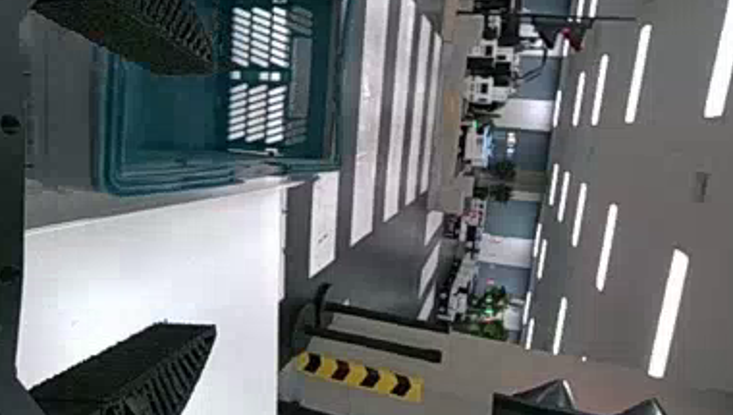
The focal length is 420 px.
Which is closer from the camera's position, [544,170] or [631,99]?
[631,99]

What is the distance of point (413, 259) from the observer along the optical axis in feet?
20.18

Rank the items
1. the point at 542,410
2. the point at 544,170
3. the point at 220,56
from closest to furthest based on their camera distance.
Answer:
the point at 220,56 < the point at 542,410 < the point at 544,170

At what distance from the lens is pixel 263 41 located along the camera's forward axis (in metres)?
0.49

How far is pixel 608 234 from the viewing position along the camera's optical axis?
5851mm

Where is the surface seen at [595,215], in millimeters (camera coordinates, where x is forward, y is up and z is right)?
(6906, -128, 3830)

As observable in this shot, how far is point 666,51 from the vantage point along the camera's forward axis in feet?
15.05

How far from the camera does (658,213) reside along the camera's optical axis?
4.22 m

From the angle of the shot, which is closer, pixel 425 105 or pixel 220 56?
pixel 220 56

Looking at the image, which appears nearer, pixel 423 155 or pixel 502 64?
pixel 423 155

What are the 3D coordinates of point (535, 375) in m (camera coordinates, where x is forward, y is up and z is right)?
(2.648, -1.069, 1.074)

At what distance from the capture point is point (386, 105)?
150.51 inches

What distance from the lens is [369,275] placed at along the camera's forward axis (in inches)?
158.13

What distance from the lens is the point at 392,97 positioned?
3.97 meters

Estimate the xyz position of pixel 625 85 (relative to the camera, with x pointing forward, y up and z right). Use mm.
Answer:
(6021, 1799, 3833)

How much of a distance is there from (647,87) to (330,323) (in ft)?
15.87

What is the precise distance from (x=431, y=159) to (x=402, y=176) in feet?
6.37

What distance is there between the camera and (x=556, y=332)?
27.544ft

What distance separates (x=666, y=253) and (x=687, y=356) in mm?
1034

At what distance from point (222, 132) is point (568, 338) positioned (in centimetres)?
834.1

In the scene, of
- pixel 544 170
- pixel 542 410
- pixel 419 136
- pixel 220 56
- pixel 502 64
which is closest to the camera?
pixel 220 56

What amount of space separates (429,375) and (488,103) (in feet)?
25.75

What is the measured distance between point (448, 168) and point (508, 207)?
6088mm
